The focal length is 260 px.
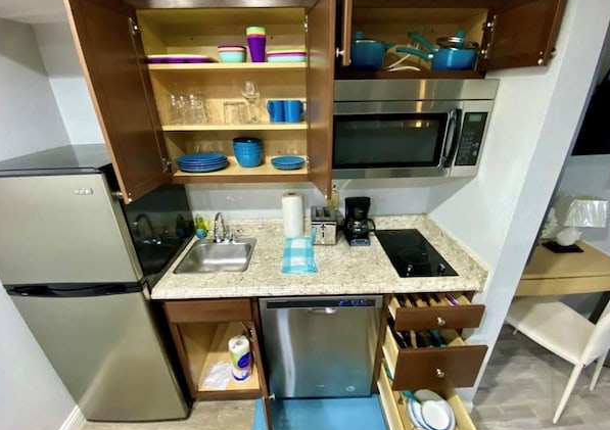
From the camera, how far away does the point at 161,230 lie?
125 centimetres

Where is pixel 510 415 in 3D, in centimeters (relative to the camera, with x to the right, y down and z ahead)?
(117, 114, 144)

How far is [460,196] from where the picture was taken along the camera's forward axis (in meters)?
1.31

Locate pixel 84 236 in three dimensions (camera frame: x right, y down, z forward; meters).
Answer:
(-0.81, 0.08, 0.95)

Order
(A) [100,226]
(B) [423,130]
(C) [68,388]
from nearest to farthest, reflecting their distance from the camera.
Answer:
(A) [100,226]
(B) [423,130]
(C) [68,388]

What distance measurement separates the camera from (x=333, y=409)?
147 centimetres

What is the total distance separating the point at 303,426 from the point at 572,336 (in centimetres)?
153

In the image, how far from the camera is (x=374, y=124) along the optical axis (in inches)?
42.6

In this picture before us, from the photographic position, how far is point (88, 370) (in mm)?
1243

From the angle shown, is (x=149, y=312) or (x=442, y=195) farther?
(x=442, y=195)

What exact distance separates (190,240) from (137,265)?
542 millimetres

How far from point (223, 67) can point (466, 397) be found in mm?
2089

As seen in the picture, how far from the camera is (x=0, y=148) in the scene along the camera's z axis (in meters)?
1.07

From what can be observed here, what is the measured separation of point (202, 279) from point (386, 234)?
1072 millimetres

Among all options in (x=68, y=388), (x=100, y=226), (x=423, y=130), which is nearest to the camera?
(x=100, y=226)

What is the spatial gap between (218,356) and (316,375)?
64cm

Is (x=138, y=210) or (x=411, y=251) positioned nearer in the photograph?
(x=138, y=210)

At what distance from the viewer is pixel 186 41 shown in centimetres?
124

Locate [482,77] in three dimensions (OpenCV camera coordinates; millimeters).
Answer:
(763, -591, 1084)

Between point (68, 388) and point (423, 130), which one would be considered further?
point (68, 388)

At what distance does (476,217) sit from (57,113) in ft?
7.04

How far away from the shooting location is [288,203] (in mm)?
1460

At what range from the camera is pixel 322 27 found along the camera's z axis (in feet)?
2.69
